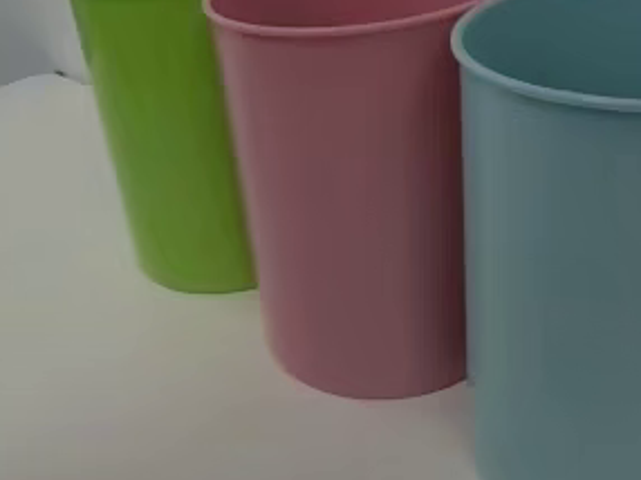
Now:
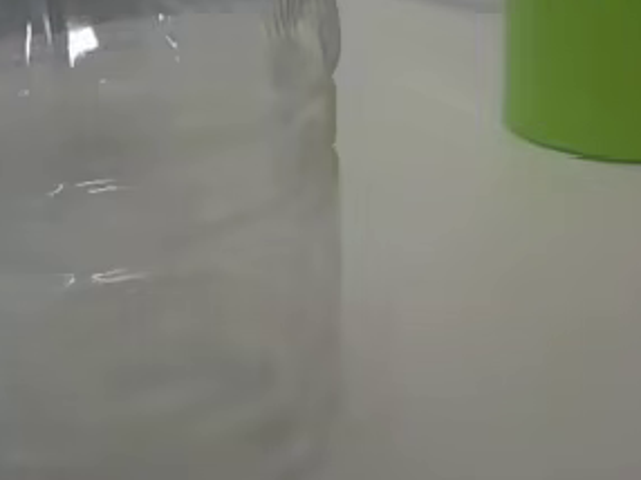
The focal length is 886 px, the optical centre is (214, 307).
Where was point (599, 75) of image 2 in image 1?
[173, 240]
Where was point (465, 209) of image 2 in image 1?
[86, 354]
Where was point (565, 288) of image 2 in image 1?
[128, 425]
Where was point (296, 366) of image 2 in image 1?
out of view
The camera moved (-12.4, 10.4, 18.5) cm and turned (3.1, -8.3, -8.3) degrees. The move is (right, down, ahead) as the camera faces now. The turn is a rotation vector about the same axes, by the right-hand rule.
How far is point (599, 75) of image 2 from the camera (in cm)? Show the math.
Match in image 1: (173, 240)
Lens distortion: small
Without the rotation = (173, 240) rotated by (-3.1, 8.3, 8.3) degrees = (308, 292)
Parallax in x = 308 - 599 = -291 px
Pixels from centre = 308 - 214 = 94 px
Depth = (focal length * move right - pixels from centre * move ahead) / parallax = (886 * (-12.4) - 94 * 18.5) / (-291) = (-10986.4 - 1739) / (-291) = -12725.4 / (-291) = 43.7 cm
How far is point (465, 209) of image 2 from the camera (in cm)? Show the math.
Match in image 1: (86, 354)
Lens distortion: small
Without the rotation = (86, 354) rotated by (-3.1, 8.3, 8.3) degrees = (206, 392)
Parallax in x = 206 - 465 = -259 px
Pixels from centre = 206 - 214 = -8 px
Depth = (focal length * move right - pixels from centre * move ahead) / parallax = (886 * (-12.4) - (-8) * 18.5) / (-259) = (-10986.4 - (-148)) / (-259) = -10838.4 / (-259) = 41.8 cm
